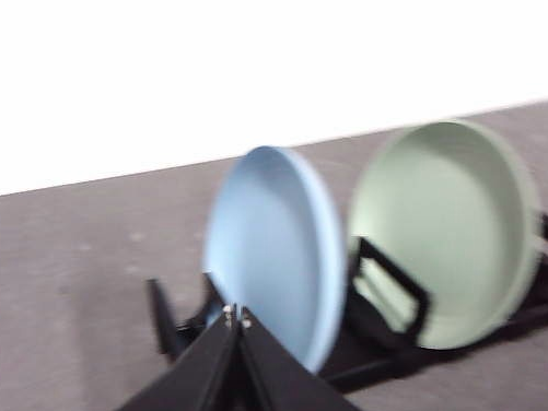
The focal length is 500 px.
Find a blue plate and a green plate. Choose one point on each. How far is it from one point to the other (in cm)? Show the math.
Blue plate: at (274, 247), depth ≈ 41.3 cm
Green plate: at (445, 201), depth ≈ 45.3 cm
Offset in the image plane ≈ 16.4 cm
Depth offset = 45.3 - 41.3 = 4.0 cm
Total distance = √(offset in the image plane² + depth offset²) = √(16.4² + 4.0²) = 16.9 cm
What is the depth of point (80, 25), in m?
0.664
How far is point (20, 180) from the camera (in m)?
0.742
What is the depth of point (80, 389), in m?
0.423
